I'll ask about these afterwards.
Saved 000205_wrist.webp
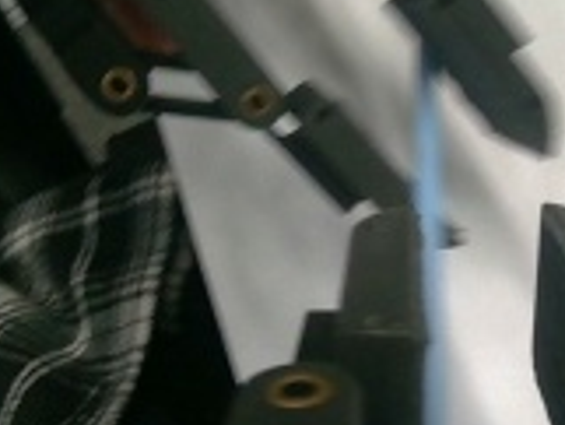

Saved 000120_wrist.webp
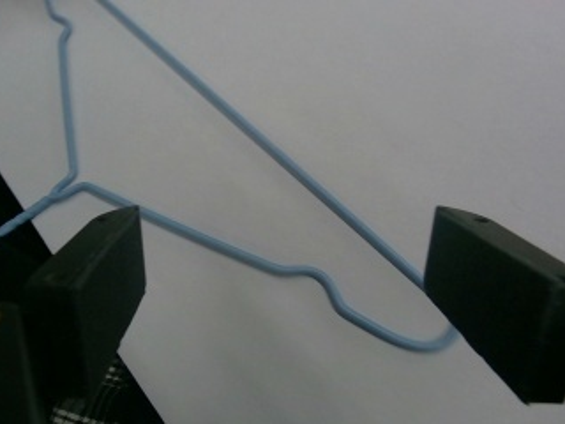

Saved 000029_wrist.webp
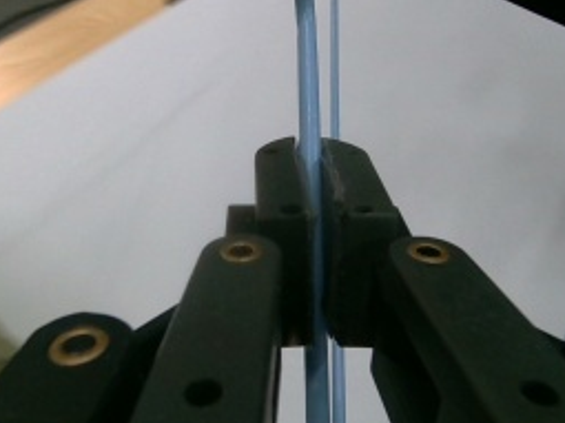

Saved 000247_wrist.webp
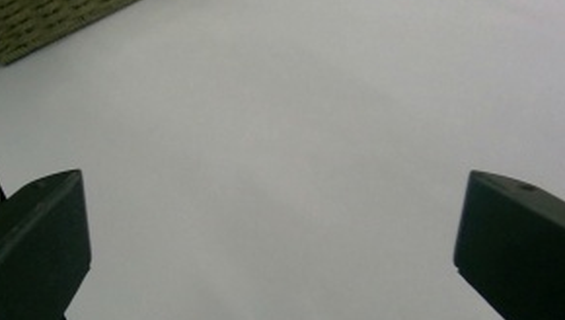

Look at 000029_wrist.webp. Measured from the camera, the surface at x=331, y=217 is 9.5 cm away.
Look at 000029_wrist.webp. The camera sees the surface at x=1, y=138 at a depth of 38.5 cm.
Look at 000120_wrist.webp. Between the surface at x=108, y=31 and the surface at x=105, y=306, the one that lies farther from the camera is the surface at x=108, y=31.
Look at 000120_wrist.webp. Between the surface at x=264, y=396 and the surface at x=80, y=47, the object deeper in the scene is the surface at x=80, y=47.
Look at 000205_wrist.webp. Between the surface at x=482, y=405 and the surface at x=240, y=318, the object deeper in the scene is the surface at x=240, y=318.
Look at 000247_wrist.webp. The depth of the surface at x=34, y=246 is 6.7 cm.
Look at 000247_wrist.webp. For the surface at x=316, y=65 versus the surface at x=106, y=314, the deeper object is the surface at x=316, y=65.
